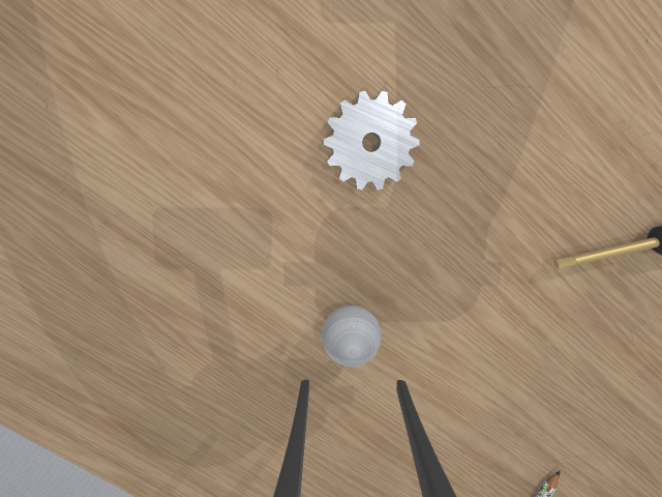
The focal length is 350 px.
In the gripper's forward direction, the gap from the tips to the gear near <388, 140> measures 2.0 inches.
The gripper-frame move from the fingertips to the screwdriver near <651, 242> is 6.9 inches right, 2.2 inches up and 2.1 inches forward.
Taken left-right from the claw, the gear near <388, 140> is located 0.8 inches right.
